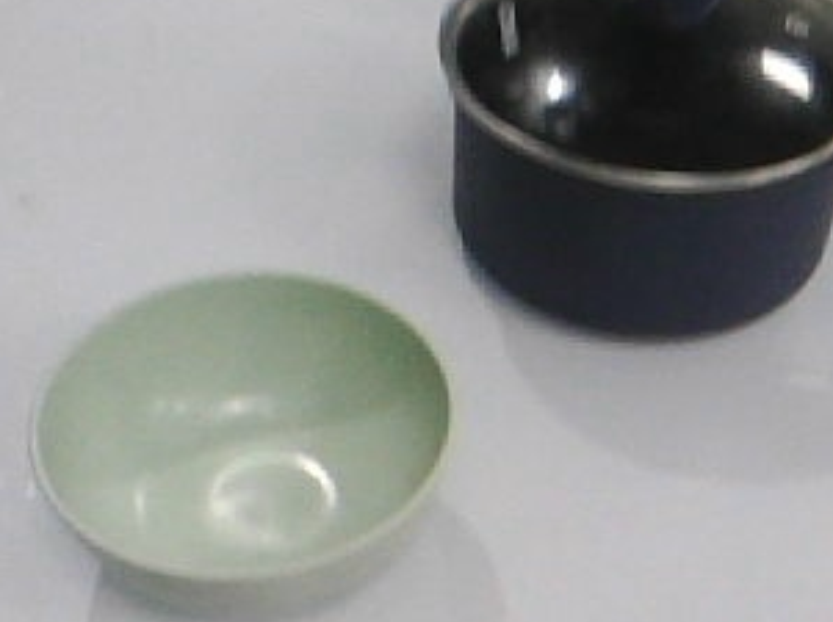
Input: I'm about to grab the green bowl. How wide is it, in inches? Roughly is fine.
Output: 5
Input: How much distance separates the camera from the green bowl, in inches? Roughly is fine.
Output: 20
